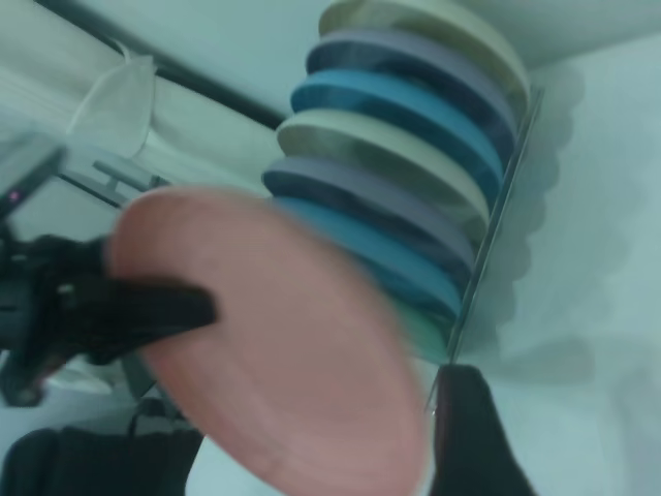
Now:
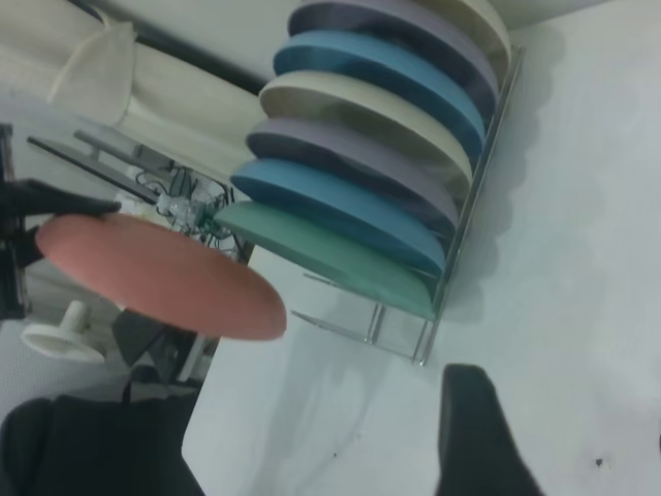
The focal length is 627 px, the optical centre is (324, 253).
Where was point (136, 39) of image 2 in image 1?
[156, 73]
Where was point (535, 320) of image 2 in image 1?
[554, 369]
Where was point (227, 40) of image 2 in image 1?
[246, 77]
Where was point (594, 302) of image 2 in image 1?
[617, 352]
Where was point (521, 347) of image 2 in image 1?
[539, 397]
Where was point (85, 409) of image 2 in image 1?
[90, 441]
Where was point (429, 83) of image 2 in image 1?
[446, 122]
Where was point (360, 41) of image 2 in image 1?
[378, 80]
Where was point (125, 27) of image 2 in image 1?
[146, 60]
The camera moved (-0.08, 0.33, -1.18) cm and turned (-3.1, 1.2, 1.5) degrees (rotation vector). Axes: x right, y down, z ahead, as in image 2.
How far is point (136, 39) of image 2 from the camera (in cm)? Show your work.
Same point in image 1: (156, 73)
Lens distortion: small
With the camera's turn undone = (156, 73) rotated by (3.1, -1.2, -1.5) degrees = (134, 39)
Parallax in x = 134 - 136 = -2 px, too small to triangulate
Depth ≈ 95.0 cm
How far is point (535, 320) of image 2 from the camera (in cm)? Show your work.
Same point in image 1: (554, 369)
Lens distortion: small
With the camera's turn undone = (554, 369) rotated by (3.1, -1.2, -1.5) degrees = (540, 328)
Parallax in y = 328 - 320 = 8 px, too small to triangulate
Depth ≈ 43.5 cm
